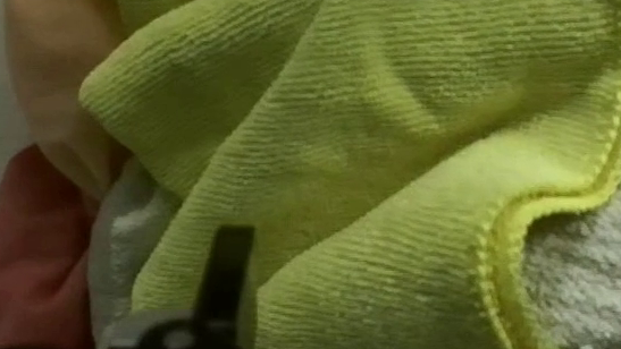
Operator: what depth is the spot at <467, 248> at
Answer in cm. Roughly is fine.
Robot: I'd say 16 centimetres.
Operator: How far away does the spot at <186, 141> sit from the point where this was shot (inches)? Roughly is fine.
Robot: Maybe 9 inches.
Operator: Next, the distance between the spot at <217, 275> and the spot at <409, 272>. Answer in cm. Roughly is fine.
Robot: Roughly 5 centimetres in a straight line.
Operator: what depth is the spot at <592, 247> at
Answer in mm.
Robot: Estimated at 172 millimetres.
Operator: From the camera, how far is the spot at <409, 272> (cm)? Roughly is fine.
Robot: Maybe 17 centimetres.
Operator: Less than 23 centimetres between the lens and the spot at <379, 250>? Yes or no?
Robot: Yes
